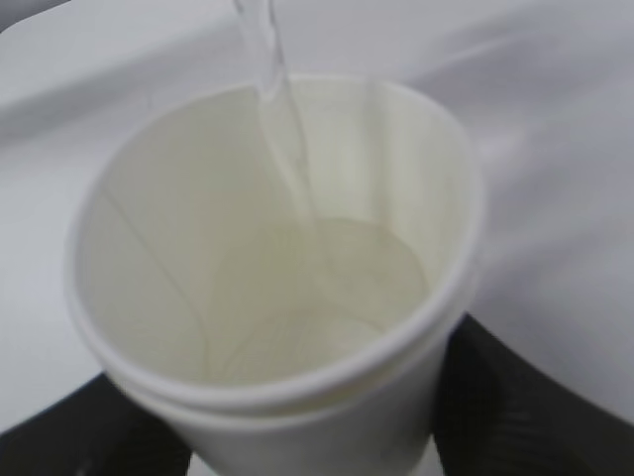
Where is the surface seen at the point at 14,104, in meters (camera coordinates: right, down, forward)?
(-0.262, -0.099, 0.422)

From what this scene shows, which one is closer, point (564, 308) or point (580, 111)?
point (564, 308)

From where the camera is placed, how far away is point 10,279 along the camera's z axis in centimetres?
27.4

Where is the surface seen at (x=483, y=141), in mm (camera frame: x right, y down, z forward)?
(85, -41, 253)

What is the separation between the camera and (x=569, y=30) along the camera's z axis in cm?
29.9

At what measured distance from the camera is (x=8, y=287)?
270mm

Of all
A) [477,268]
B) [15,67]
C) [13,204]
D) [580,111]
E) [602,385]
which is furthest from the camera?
[15,67]

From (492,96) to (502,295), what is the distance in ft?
0.433

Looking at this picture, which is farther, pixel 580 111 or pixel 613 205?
pixel 580 111

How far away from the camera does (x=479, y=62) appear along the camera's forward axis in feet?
0.987

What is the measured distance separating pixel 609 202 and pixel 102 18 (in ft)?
1.670

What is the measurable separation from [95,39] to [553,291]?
46.7cm

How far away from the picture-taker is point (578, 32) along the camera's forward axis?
11.64 inches

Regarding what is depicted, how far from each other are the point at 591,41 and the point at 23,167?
1.256 ft

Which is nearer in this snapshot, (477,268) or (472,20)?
(477,268)

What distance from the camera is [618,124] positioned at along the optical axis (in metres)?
0.237

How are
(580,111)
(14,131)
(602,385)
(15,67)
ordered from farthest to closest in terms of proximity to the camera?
(15,67)
(14,131)
(580,111)
(602,385)

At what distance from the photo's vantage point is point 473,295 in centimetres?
19.5

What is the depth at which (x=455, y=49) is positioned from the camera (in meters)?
0.318

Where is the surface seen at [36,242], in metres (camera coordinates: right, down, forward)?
(-0.167, 0.013, 0.290)

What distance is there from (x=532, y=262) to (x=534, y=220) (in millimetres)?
23

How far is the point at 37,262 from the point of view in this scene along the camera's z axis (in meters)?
0.277

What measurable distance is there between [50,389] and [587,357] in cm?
21.9
